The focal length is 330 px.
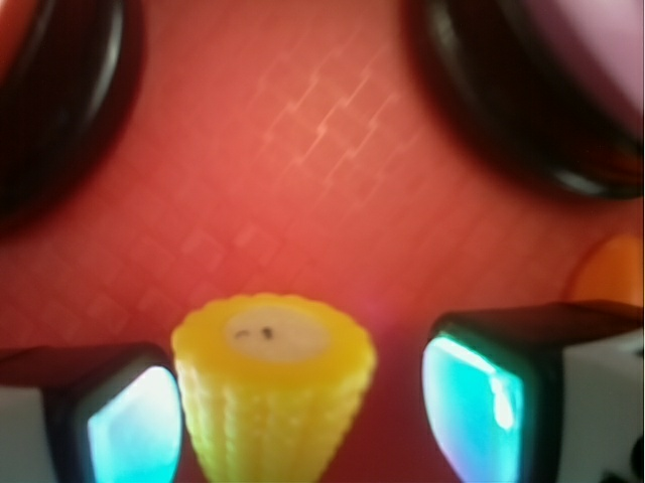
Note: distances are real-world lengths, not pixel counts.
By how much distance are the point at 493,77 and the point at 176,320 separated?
81 millimetres

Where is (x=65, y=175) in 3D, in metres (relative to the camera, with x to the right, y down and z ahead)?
(-0.050, -0.015, 0.066)

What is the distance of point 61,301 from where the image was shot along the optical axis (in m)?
0.071

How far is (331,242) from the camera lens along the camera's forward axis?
0.241ft

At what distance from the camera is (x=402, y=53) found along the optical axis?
0.073 metres

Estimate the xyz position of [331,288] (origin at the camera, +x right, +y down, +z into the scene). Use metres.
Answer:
(0.005, 0.009, 0.074)

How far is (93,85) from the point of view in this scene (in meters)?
0.060

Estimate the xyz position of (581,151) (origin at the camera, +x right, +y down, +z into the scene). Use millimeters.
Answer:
(54, -19, 60)

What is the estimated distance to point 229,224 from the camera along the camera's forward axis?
7.2cm

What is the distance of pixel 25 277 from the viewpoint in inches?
2.75

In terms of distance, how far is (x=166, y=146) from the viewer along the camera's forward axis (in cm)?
7.1

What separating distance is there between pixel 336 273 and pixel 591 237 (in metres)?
0.065

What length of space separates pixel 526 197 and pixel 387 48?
0.047 meters

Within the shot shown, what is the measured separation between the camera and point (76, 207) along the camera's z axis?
0.070 m

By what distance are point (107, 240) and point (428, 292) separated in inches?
2.84

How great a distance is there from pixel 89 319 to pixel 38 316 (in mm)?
12

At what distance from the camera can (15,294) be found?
0.230 feet

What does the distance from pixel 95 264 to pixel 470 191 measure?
3.35 inches
